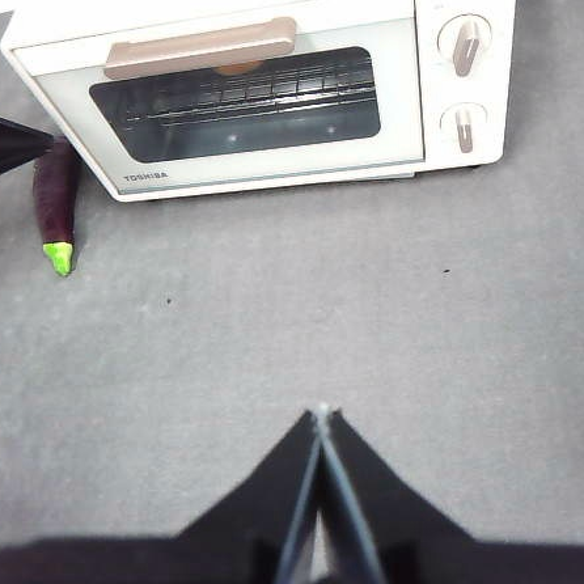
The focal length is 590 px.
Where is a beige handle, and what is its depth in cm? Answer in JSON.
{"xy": [255, 42], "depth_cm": 38.6}
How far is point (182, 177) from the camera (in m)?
0.534
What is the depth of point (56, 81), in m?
0.441
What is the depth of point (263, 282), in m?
0.523
